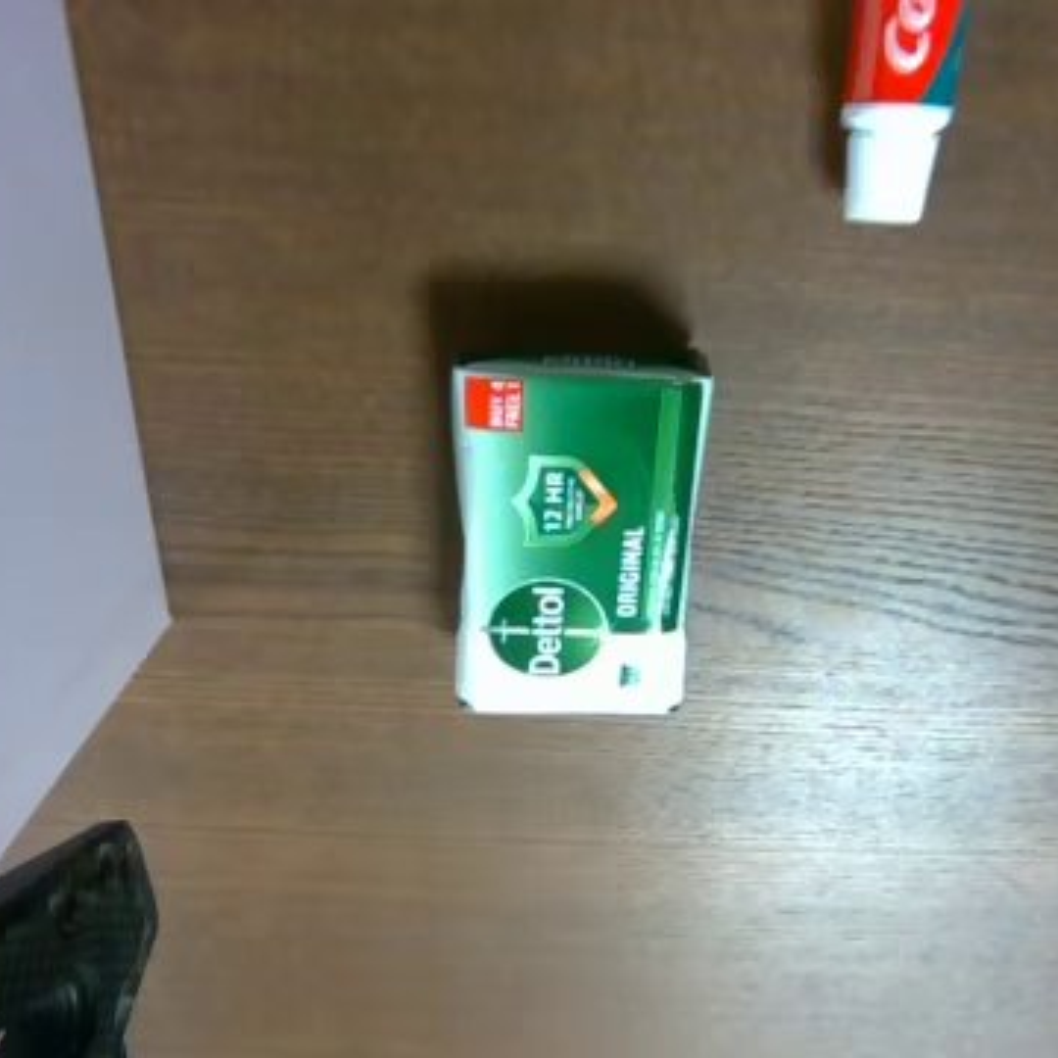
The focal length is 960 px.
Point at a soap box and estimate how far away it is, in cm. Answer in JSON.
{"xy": [580, 427], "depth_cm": 20.7}
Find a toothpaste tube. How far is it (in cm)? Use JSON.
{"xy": [927, 45], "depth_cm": 18.6}
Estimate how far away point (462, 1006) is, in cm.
31.5
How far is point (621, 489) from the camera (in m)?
0.213
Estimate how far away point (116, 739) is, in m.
0.266
